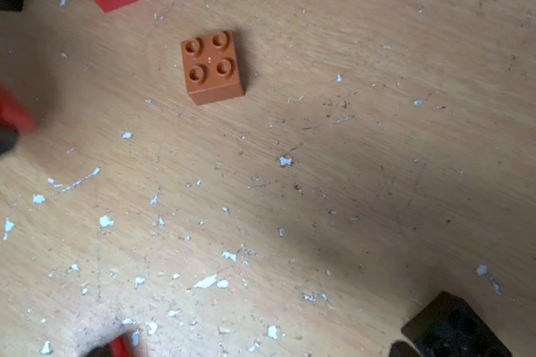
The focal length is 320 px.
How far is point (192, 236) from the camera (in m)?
0.195
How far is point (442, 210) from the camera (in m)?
0.179
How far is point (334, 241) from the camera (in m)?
0.184
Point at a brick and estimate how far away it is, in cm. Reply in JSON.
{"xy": [208, 53], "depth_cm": 18.9}
